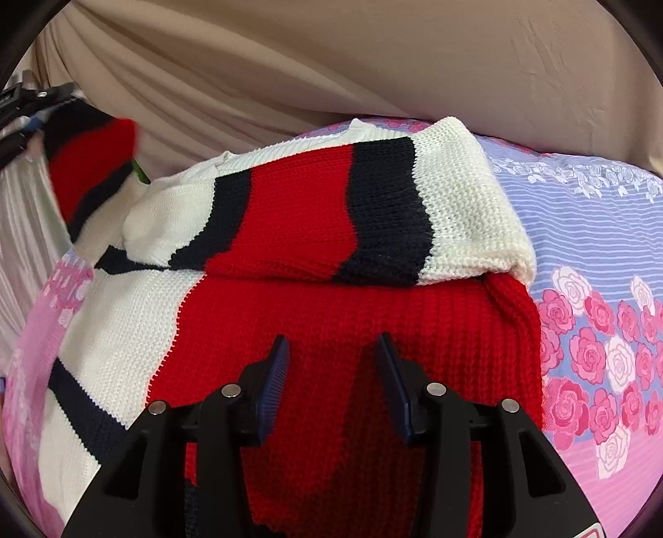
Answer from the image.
Q1. What distance separates point (x=323, y=234) from point (x=371, y=318)?
[a] 2.0 cm
[b] 10.8 cm
[c] 3.5 cm
[d] 6.1 cm
A1. [d]

Q2. What's the camera depth reading for point (x=323, y=234)?
[a] 78.1 cm
[b] 15.6 cm
[c] 45.6 cm
[d] 26.6 cm
A2. [b]

Q3. What is the depth value of point (x=327, y=328)?
[a] 12.6 cm
[b] 6.1 cm
A3. [a]

Q4. Depth of point (x=386, y=345) from the viewer?
[a] 20.2 cm
[b] 10.3 cm
A4. [b]

Q5. Give me the range from the camera to point (x=257, y=383).
[a] 8.4 cm
[b] 16.5 cm
A5. [a]

